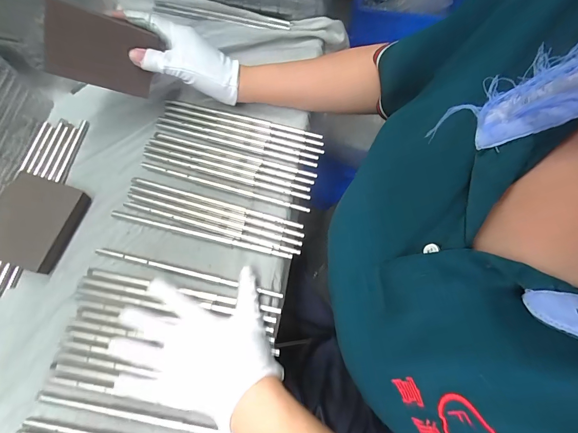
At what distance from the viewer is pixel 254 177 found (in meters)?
0.384

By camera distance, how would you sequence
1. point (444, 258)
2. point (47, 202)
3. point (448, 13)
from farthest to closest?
1. point (448, 13)
2. point (47, 202)
3. point (444, 258)

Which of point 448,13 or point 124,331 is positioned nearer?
point 124,331

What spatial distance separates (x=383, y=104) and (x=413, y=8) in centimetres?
100.7

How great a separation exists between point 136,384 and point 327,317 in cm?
28.9

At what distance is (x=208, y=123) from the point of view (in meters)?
0.409

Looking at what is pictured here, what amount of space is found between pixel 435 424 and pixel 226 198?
0.285m

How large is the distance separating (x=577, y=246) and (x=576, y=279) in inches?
0.58

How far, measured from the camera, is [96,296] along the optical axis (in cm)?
34.0

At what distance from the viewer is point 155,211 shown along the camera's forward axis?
37.3 cm

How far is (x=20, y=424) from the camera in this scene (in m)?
0.301

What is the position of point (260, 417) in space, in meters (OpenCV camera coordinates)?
(-0.021, 0.150, 0.240)

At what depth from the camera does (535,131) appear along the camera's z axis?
15.8 centimetres

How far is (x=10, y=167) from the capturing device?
382 millimetres

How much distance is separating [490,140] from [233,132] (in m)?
0.306

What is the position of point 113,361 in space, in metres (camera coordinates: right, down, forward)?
(-0.172, 0.142, 0.316)

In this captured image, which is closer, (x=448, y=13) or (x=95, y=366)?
(x=95, y=366)

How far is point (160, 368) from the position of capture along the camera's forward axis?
12.00 inches

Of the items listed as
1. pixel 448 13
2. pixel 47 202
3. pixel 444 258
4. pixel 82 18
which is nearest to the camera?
pixel 444 258

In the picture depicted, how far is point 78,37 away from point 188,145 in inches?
5.80

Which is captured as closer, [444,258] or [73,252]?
[444,258]

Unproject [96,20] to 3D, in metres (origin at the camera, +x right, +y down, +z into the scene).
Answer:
(-0.185, -0.188, 0.308)

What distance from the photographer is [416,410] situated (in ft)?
0.653
